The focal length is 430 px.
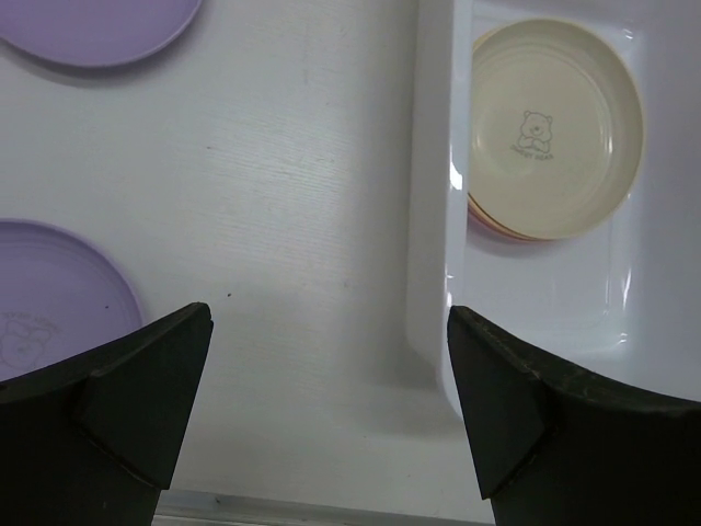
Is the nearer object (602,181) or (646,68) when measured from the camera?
(602,181)

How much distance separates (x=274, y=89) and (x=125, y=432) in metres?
0.353

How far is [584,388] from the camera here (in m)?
0.076

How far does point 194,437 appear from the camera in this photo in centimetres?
36.6

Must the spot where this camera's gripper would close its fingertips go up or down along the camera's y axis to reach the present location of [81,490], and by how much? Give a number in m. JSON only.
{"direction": "down", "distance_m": 0.025}

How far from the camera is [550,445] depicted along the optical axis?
7.5 cm

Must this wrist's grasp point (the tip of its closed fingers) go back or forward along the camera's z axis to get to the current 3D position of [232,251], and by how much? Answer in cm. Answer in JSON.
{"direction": "forward", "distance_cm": 22.7}

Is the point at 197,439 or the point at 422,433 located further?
the point at 422,433

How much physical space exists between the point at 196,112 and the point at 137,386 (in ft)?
1.077

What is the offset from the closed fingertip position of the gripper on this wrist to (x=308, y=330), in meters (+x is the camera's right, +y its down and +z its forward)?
(-0.025, 0.040, 0.236)

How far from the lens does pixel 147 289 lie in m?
0.362

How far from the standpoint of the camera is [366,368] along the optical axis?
0.395 metres

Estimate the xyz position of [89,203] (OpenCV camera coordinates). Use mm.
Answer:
(-211, -53, 355)

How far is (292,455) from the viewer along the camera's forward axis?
0.381 meters

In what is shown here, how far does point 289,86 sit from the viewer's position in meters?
0.389

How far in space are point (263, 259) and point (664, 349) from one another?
15.73 inches

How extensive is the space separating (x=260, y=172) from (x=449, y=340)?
11.09 inches

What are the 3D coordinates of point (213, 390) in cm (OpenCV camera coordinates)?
(-11.1, 10.6, 36.9)

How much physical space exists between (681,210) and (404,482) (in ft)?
1.228

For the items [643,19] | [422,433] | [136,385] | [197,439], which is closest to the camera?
[136,385]

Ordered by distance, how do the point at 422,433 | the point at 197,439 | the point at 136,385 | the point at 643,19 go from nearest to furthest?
the point at 136,385
the point at 197,439
the point at 422,433
the point at 643,19

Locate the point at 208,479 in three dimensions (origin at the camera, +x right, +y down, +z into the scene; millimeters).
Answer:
(-115, 182, 367)

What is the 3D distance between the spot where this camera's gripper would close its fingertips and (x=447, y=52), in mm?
214

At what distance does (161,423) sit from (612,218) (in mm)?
486

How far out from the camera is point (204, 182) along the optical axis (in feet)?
1.226

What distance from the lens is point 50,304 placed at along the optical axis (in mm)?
347

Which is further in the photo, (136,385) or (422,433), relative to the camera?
(422,433)
